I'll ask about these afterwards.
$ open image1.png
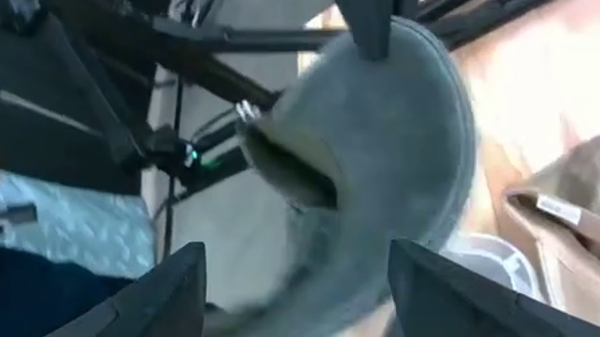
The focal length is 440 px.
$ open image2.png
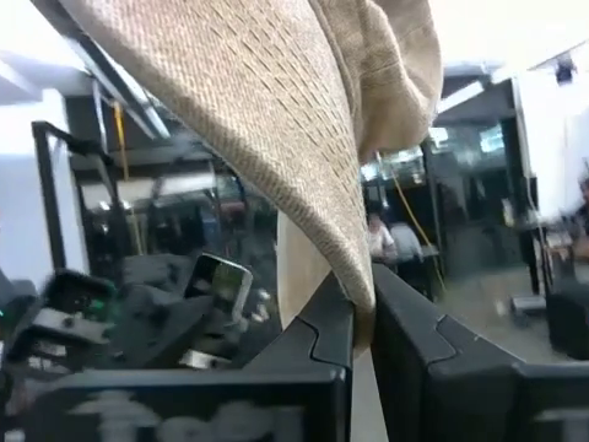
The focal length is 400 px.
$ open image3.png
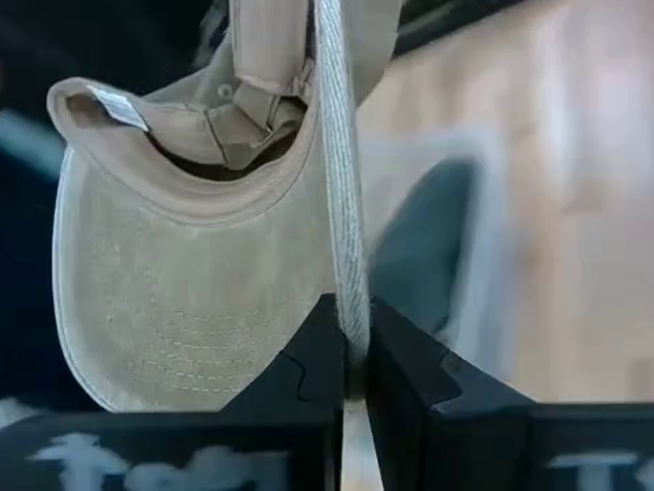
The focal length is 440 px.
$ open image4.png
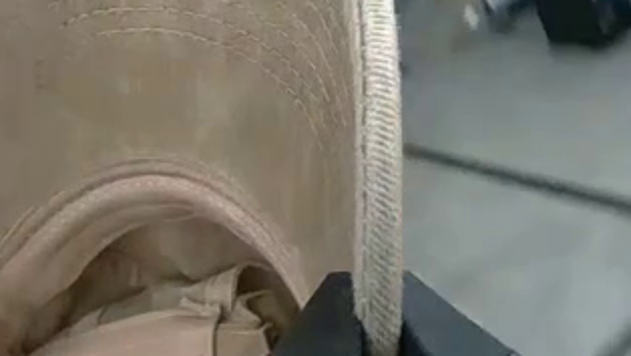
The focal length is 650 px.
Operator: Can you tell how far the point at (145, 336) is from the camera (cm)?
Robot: 18.0
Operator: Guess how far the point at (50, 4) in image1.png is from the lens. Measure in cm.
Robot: 41.6
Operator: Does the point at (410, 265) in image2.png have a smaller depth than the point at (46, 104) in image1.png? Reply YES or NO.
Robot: NO
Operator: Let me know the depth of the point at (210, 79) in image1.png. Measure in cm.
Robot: 53.3
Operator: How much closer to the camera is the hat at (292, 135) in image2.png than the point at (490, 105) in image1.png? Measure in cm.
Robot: 37.9
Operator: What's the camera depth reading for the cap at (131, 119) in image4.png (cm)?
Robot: 18.3
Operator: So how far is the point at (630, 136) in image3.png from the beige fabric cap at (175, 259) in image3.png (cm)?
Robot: 41.4
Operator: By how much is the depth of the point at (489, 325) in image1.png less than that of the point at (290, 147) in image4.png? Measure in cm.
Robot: 9.2
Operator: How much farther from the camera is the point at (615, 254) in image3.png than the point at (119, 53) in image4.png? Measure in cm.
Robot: 20.1
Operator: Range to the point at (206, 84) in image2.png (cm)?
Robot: 7.7
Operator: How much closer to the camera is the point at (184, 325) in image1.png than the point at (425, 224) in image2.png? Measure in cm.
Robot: 403.7
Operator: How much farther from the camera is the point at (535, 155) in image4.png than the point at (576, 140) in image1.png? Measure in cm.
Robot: 243.0
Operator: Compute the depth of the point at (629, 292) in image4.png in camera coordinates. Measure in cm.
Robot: 191.9
